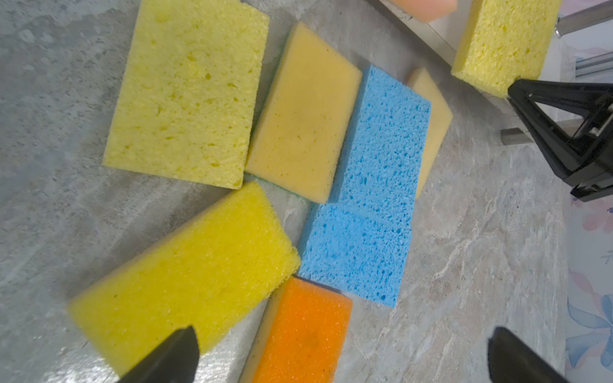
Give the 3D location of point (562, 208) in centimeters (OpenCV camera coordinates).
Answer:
(54.5, 3.4, 59.0)

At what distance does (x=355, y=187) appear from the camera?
0.808 ft

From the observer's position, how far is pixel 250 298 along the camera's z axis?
0.214 meters

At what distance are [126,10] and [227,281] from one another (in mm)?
167

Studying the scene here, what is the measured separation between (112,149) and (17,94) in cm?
4.9

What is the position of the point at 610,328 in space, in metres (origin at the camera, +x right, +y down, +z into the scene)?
(0.633, 0.265, 0.579)

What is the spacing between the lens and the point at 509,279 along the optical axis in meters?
0.457

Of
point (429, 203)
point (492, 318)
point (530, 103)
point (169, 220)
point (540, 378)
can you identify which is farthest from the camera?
point (492, 318)

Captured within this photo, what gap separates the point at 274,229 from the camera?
22.2cm

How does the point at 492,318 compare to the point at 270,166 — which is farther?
the point at 492,318

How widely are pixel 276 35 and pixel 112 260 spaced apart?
182mm

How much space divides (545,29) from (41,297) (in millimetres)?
387

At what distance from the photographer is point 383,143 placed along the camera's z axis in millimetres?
260

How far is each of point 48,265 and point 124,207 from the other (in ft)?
0.136

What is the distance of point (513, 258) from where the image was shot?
46.4 centimetres

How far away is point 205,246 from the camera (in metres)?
0.199

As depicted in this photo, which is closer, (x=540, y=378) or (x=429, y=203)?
(x=540, y=378)

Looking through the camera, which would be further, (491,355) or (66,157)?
(66,157)

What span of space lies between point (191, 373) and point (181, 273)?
10.2 cm

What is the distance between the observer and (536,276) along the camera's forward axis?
51.4 cm

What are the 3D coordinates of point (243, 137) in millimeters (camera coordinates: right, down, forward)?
(-42, -35, 212)

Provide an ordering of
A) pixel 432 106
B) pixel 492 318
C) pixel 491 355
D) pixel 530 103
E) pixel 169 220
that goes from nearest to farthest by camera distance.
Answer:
pixel 491 355 < pixel 169 220 < pixel 530 103 < pixel 432 106 < pixel 492 318

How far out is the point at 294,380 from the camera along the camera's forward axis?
0.233m
